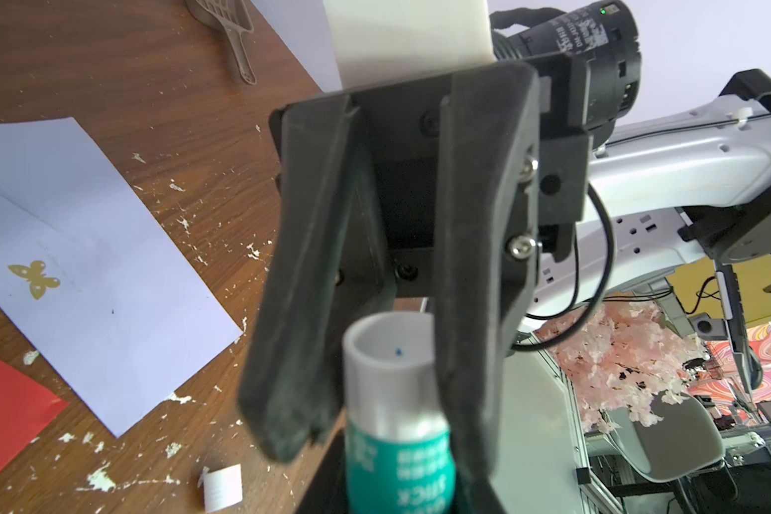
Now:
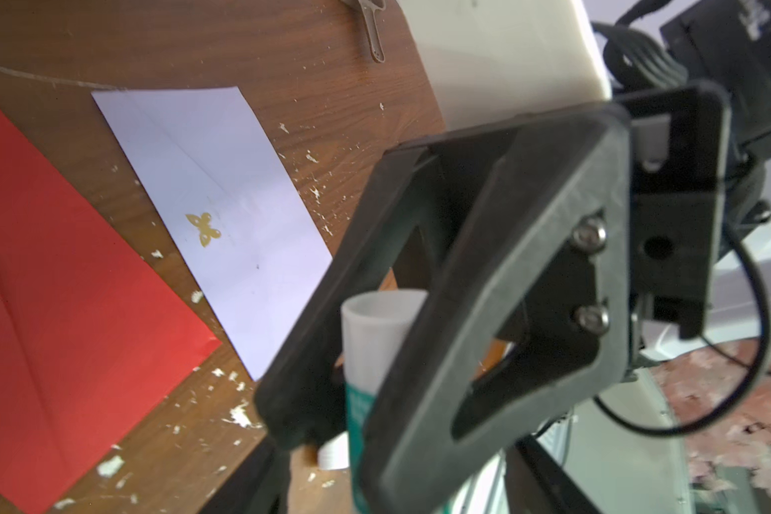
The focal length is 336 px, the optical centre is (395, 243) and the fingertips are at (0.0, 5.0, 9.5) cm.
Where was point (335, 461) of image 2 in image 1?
[225, 499]
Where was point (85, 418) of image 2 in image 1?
out of view
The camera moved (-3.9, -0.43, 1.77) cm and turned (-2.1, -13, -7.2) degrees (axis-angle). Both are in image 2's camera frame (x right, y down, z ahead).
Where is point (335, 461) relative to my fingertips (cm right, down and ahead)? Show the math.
Match in image 1: (225, 499)
Lens distortion: small
Without the rotation = (225, 499) rotated by (2.1, 13, 7.2) degrees = (289, 443)
Shift in x = 289 - 335 = -46 px
Pixels from centre = 289 - 395 = -106 px
Depth = (focal length * move right - pixels from centre * move ahead) / shift = (336 * (-3.9) - (-106) * 1.77) / (-46) = (-1310.4 - (-187.62)) / (-46) = -1122.78 / (-46) = 24.4 cm
Right of the camera ≈ -4.4 cm
Down from the camera ≈ 14.8 cm
From the fingertips = (right, down, depth) - fingertips = (-4.4, 14.8, 24.4) - (0.0, 5.0, 9.5) = (-4.4, 9.8, 14.9) cm
Would closing now pinch that exact spot? no
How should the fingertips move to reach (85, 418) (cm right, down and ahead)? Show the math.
Match in image 1: out of view, so can't triangulate
Depth ≈ 18.0 cm
Right of the camera ≈ -16.7 cm
Down from the camera ≈ 8.7 cm
From the fingertips = (right, down, depth) - fingertips = (-16.7, 8.7, 18.0) - (0.0, 5.0, 9.5) = (-16.7, 3.7, 8.5) cm
Would closing now pinch that exact spot? no
